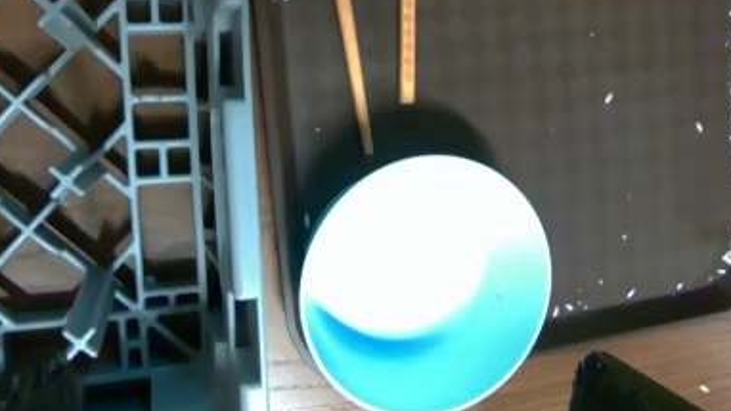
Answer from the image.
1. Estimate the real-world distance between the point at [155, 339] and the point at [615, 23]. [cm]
It's about 29.0 cm.
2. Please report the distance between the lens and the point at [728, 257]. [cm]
Close to 39.4 cm.
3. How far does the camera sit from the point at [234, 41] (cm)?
The point at [234, 41] sits about 19.7 cm away.
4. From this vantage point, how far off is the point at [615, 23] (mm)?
346 mm, roughly.
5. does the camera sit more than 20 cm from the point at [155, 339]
Yes.
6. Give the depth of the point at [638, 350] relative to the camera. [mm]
386 mm, roughly.
